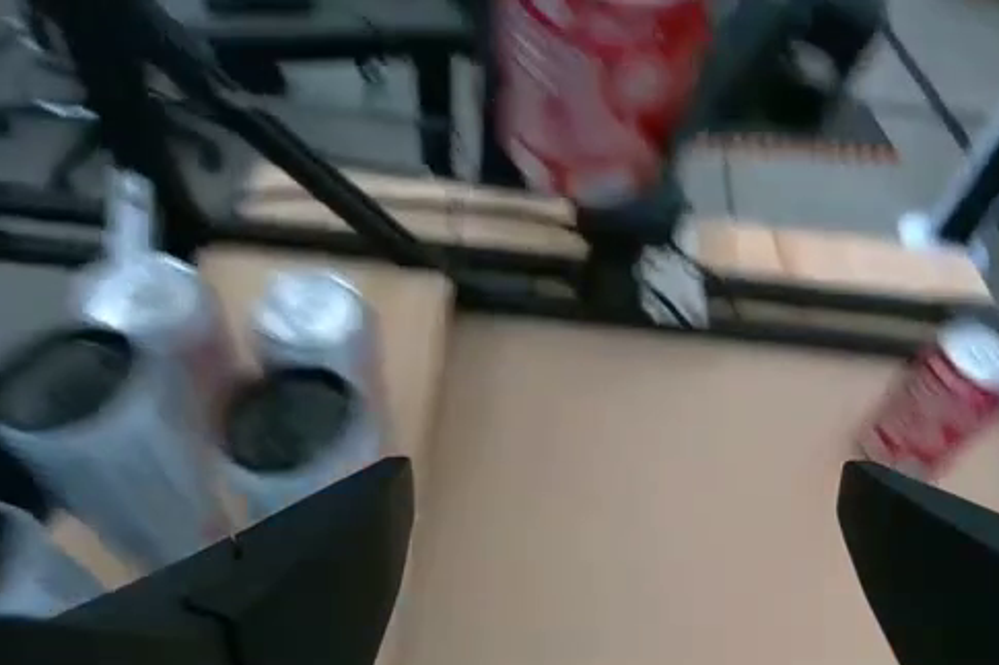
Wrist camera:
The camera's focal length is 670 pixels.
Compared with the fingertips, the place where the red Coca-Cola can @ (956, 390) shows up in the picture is higher.
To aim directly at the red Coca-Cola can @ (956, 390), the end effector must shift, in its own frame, down.
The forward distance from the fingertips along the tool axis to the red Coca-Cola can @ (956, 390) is 32 centimetres.
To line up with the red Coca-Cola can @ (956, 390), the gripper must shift right.
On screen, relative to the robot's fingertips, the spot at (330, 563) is lower.
